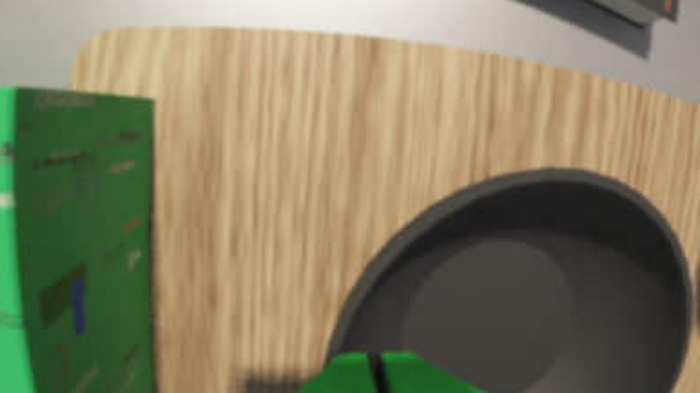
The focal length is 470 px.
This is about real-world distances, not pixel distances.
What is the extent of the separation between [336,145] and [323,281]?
1.64 inches

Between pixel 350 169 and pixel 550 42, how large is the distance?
0.078 metres

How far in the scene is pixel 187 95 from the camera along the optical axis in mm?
131

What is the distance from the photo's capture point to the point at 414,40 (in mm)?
136

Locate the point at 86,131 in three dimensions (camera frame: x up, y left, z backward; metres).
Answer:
(0.015, 0.055, -0.088)

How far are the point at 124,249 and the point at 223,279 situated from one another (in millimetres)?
35

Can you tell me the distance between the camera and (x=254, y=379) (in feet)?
0.484

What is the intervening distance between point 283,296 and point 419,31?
0.299 feet

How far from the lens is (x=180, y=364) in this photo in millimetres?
145

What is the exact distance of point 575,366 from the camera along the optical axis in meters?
0.147

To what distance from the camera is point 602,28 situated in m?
0.140

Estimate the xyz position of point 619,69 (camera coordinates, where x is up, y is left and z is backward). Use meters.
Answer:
(0.045, -0.093, -0.142)

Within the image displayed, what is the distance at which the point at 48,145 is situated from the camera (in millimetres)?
72

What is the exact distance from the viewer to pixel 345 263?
0.143m
